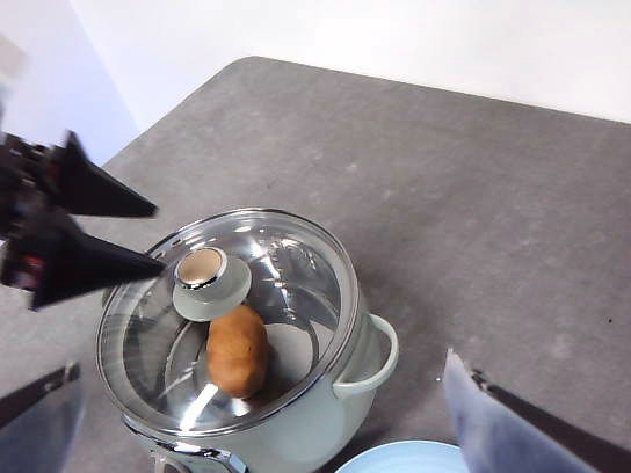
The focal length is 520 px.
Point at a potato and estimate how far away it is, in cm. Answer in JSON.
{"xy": [238, 347], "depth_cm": 47.0}
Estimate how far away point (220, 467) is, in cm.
41.2
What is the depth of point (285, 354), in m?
0.54
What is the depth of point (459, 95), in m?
0.77
